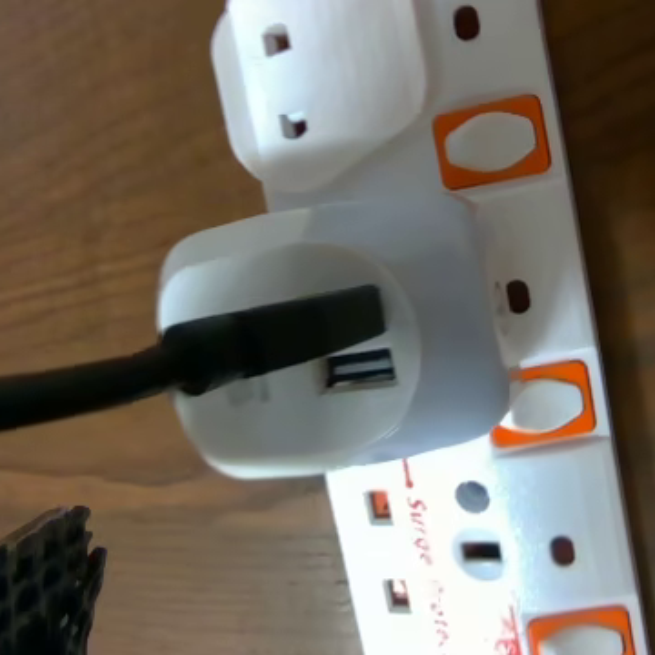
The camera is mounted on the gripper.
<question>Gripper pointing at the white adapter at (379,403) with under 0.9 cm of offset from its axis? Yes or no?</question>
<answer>no</answer>
